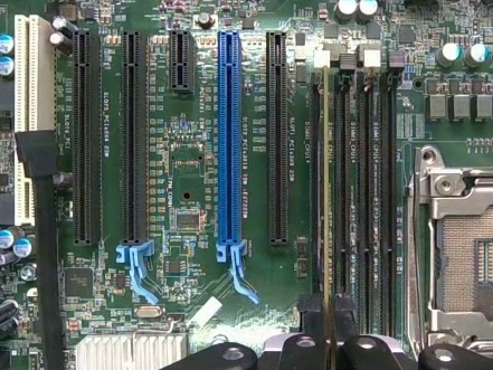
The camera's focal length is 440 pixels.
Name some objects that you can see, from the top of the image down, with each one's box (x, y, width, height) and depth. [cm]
white expansion slot: [15, 15, 40, 211]; 18.0 cm
black expansion slot: [72, 29, 31, 216]; 18.9 cm
black expansion slot: [169, 29, 27, 65]; 18.9 cm
black expansion slot: [121, 31, 27, 213]; 19.0 cm
black expansion slot: [266, 31, 24, 215]; 19.2 cm
blue expansion slot: [217, 31, 41, 273]; 18.4 cm
black expansion slot: [332, 54, 25, 239]; 19.5 cm
black memory slot: [380, 73, 19, 263]; 19.6 cm
black expansion slot: [355, 73, 24, 259]; 19.4 cm
black memory slot: [309, 74, 13, 220]; 19.5 cm

